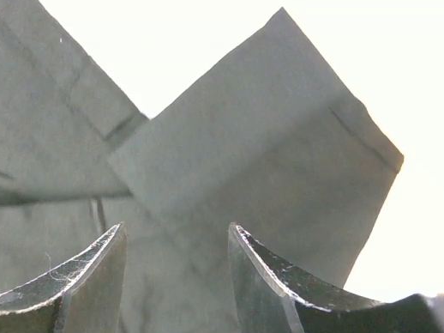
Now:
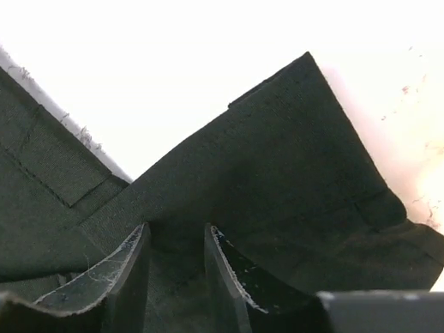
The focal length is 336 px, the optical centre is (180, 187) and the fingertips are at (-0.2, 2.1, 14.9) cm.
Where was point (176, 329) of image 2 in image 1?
[189, 256]
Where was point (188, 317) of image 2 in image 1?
[201, 247]
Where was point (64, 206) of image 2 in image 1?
[99, 138]
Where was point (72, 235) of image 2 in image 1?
[103, 165]
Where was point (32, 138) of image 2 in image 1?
[81, 79]
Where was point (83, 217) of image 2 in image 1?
[113, 150]
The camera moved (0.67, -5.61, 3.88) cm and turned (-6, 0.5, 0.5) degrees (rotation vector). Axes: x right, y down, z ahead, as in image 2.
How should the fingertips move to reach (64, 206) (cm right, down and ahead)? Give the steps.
Same point in image 1: (99, 138)
Lens distortion: small
With the camera's turn undone = (99, 138) rotated by (6, -0.5, -0.5) degrees = (94, 102)
Shift in y = 102 − 206 = -104 px
Pixels from centre = 102 − 187 = -85 px
Depth = (focal length × move down − pixels from centre × move ahead) ÷ shift = (336 × (-5.61) − (-85) × 3.88) ÷ (-104) = (-1884.96 − (-329.8)) ÷ (-104) = -1555.16 ÷ (-104) = 15.0 cm
Right of the camera = (x − centre x) × depth ÷ focal length = (64 − 180) × 15.0 ÷ 336 = -5.2 cm
Down from the camera = (y − centre y) × depth ÷ focal length = (206 − 187) × 15.0 ÷ 336 = 0.8 cm
Offset = (right, down, depth) − fingertips = (-5.2, 0.8, 15.0) − (-0.2, 2.1, 14.9) = (-5.0, -1.3, 0.1) cm
If I closed now, would that point be between the fingertips? maybe
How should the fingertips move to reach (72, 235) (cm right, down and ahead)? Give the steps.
Same point in image 1: (103, 165)
Lens distortion: small
With the camera's turn undone = (103, 165) rotated by (6, -0.5, -0.5) degrees = (99, 130)
Shift in y = 130 − 235 = -105 px
Pixels from centre = 130 − 187 = -57 px
Depth = (focal length × move down − pixels from centre × move ahead) ÷ shift = (336 × (-5.61) − (-57) × 3.88) ÷ (-105) = (-1884.96 − (-221.16)) ÷ (-105) = -1663.8 ÷ (-105) = 15.8 cm
Right of the camera = (x − centre x) × depth ÷ focal length = (72 − 180) × 15.8 ÷ 336 = -5.1 cm
Down from the camera = (y − centre y) × depth ÷ focal length = (235 − 187) × 15.8 ÷ 336 = 2.3 cm
Offset = (right, down, depth) − fingertips = (-5.1, 2.3, 15.8) − (-0.2, 2.1, 14.9) = (-4.9, 0.2, 0.9) cm
If I closed now, would that point be between the fingertips? maybe
